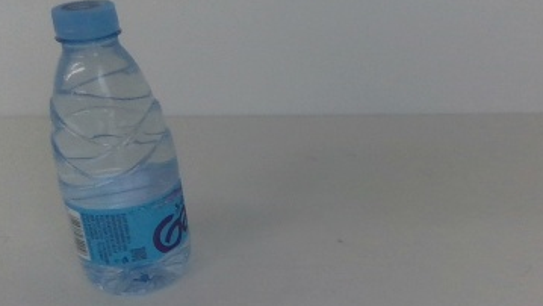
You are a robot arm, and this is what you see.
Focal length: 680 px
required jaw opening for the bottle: 6.2 cm
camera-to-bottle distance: 36.4 cm
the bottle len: 16.5 cm
